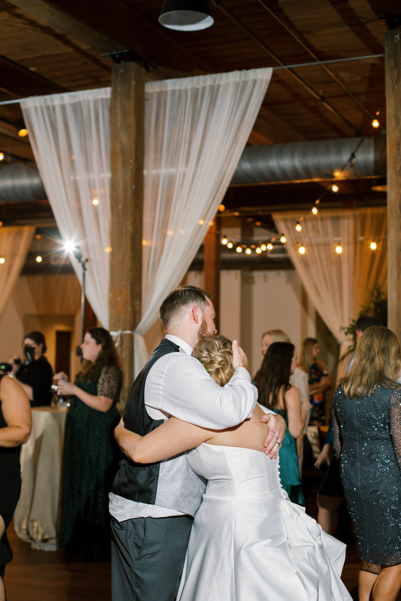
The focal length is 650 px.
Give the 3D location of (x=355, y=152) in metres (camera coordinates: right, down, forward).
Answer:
(1.51, -1.44, 6.30)

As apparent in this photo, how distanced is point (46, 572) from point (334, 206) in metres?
7.08

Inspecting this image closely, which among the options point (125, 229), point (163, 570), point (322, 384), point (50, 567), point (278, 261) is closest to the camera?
point (163, 570)

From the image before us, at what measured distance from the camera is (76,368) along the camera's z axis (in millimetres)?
14303

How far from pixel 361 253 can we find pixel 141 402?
7525 mm

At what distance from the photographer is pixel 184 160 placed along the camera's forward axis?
5.01 m

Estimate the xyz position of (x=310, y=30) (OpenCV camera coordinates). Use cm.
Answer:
(90, -221, 529)

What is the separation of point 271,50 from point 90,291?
8.56 feet

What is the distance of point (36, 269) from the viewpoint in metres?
14.1

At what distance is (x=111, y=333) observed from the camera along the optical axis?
4917mm

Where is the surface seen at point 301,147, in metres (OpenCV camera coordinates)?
(1.02, -1.54, 6.52)

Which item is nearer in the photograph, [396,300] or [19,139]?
[396,300]

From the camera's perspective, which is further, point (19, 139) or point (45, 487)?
point (19, 139)

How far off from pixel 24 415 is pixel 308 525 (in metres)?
1.33

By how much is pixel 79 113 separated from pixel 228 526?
13.4 ft

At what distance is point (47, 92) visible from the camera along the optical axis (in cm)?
686

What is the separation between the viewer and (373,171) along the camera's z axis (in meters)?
6.41

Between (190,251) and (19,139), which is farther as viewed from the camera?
(19,139)

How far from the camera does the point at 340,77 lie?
6063 mm

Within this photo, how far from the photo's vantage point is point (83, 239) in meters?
5.19

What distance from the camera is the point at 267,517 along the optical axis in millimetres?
2010

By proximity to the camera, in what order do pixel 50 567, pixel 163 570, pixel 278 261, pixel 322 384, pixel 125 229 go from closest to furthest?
1. pixel 163 570
2. pixel 50 567
3. pixel 125 229
4. pixel 322 384
5. pixel 278 261

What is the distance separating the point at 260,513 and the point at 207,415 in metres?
0.39
